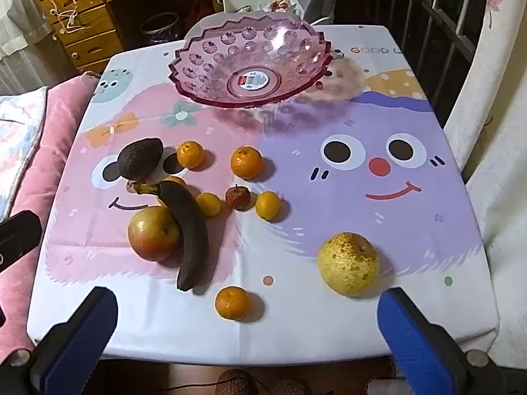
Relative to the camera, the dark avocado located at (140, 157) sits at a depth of 0.44m.
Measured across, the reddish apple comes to 0.06m.
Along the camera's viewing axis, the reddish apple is 0.36m out.
